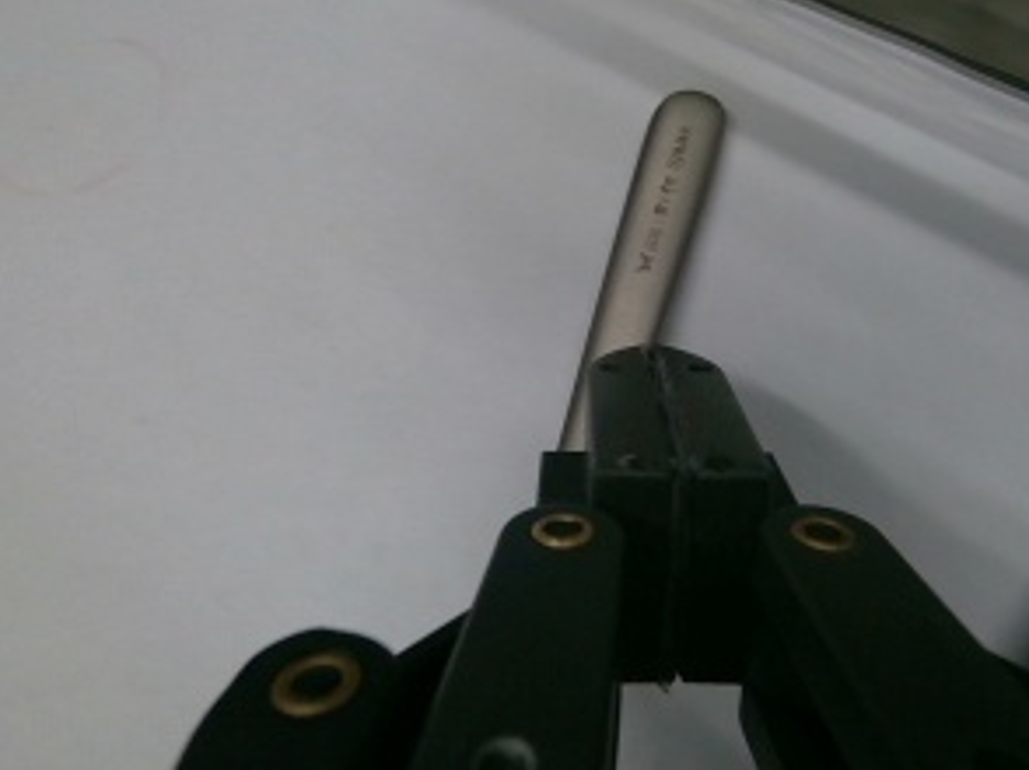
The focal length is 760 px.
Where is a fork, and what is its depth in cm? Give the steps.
Pixel: (663, 215)
Endpoints: (610, 263), (673, 284)
Apparent size = sqrt((673 - 610)^2 + (284 - 263)^2) = 66 px
Real size: about 1.1 cm
Depth = focal length * real size / apparent size = 760 * 1.1 / 66 = 12.7 cm
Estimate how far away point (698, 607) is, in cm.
7.5
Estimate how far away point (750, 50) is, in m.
0.138
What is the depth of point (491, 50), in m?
0.146
